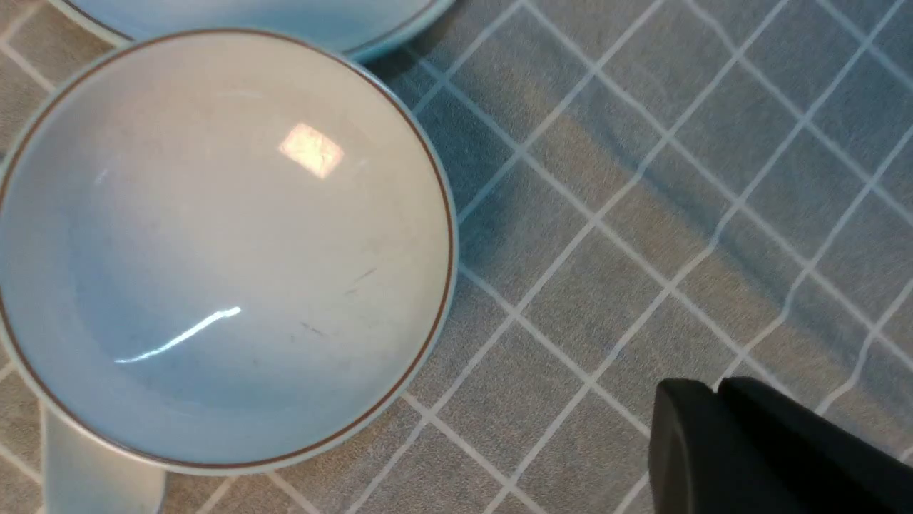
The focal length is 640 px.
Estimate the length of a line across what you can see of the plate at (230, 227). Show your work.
Physical size ≈ 13.6 cm
Edges: (228, 30), (228, 472)
Size in the image = 472 - 30 = 442 px
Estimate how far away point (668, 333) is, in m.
0.248
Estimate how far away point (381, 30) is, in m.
0.227
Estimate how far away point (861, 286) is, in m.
0.264
